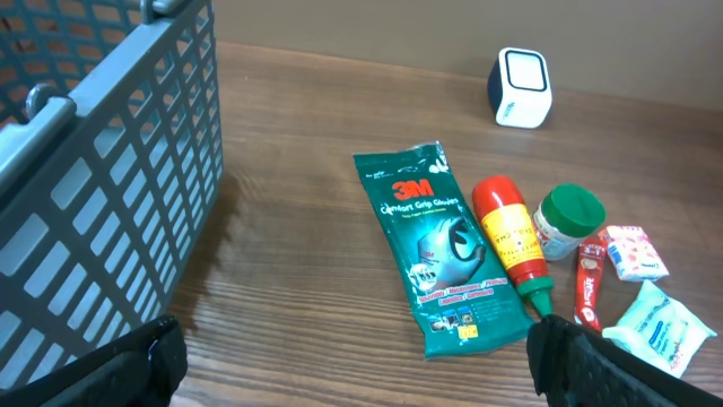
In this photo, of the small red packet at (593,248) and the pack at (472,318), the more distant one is the small red packet.
